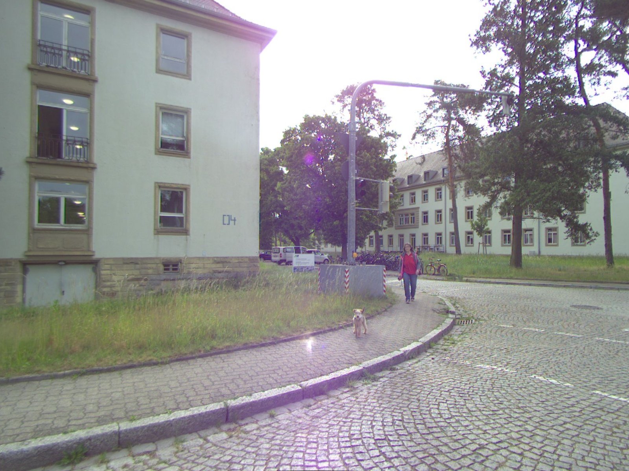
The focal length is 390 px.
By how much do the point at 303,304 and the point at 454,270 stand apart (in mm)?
14047

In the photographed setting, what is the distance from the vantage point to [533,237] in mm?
47839

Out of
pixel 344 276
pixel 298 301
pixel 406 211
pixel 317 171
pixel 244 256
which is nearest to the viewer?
pixel 298 301

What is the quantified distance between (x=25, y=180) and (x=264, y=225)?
4015cm

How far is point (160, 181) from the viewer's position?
17.4m

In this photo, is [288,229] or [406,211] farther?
[406,211]

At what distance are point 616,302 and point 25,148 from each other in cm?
2054

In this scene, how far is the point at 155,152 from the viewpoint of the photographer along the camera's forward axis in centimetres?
1736

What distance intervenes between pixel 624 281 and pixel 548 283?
12.9 feet

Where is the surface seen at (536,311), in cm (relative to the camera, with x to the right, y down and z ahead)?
(551, 182, 954)

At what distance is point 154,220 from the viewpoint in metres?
17.2

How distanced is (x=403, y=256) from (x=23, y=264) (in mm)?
14579

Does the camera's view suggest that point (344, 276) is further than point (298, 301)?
Yes

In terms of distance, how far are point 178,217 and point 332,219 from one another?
19.0 metres

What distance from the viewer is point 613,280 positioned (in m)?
17.2

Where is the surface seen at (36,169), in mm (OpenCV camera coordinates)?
(-10849, -2487, 15230)

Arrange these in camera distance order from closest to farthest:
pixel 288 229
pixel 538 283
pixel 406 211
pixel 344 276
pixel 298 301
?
pixel 298 301, pixel 344 276, pixel 538 283, pixel 288 229, pixel 406 211

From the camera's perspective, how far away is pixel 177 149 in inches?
707

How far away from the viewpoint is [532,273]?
19420 mm

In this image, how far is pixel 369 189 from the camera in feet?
101

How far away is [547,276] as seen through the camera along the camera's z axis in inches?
740

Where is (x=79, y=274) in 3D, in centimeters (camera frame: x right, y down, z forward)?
(-979, 155, 1617)

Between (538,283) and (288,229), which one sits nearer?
(538,283)
